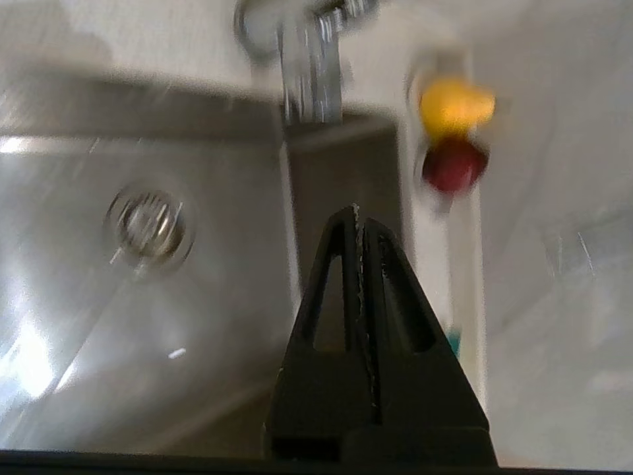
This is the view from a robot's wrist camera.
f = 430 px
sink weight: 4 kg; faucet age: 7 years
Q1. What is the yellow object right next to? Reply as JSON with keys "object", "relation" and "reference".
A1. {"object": "yellow object", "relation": "next to", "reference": "dark red object"}

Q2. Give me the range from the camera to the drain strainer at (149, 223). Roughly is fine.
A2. ~54 centimeters

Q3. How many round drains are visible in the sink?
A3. There is one round drain visible in the sink.

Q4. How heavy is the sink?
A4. The sink weighs 4 kg.

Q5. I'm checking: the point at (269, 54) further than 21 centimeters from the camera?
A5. yes

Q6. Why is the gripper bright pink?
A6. The gripper isn't pink; it is black.

